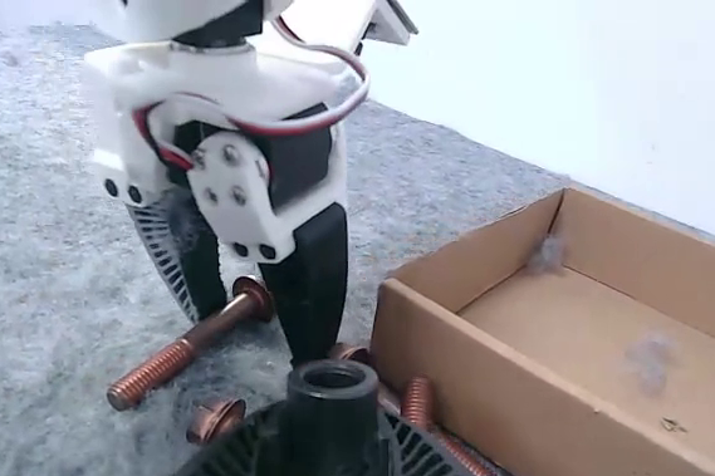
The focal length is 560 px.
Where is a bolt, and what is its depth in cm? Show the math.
Position in the image: (220, 417)
Opposite edges: (186, 435), (243, 401)
Span in pixels = √((243 − 186)² + (435 − 401)²) = 66 px
Physical span ≈ 1.9 cm
Depth = focal length × physical span ÷ span in pixels = 560 × 1.9 ÷ 66 = 16.1 cm
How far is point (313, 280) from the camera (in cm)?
16.3
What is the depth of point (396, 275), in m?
0.20
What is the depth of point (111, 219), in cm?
26.7
